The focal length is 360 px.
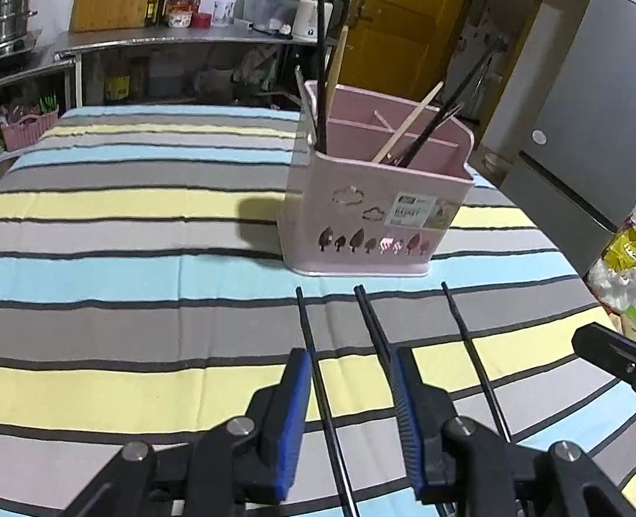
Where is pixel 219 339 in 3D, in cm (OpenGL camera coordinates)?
(-7.0, -5.6, -24.0)

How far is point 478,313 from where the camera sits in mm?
315

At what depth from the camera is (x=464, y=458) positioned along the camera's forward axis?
64 mm

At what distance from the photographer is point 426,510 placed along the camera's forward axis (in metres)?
0.175

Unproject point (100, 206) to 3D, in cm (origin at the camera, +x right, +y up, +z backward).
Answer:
(-21.8, 5.2, -30.6)

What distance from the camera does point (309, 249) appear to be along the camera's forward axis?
11.60 inches

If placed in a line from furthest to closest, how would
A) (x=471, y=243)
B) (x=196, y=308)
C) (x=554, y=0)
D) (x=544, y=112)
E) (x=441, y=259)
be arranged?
(x=554, y=0)
(x=544, y=112)
(x=471, y=243)
(x=441, y=259)
(x=196, y=308)

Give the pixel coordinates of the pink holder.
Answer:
[370,198]

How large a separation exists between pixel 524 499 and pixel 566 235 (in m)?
1.328

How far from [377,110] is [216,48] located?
4.698ft

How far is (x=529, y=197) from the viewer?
1.153 meters

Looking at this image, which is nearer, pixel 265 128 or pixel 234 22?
pixel 265 128

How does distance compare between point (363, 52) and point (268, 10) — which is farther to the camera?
point (363, 52)

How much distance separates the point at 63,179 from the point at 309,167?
294mm

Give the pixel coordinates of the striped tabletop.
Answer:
(93, 274)

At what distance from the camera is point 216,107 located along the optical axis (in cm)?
57.4

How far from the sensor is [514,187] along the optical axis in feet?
3.931

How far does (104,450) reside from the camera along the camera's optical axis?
162mm
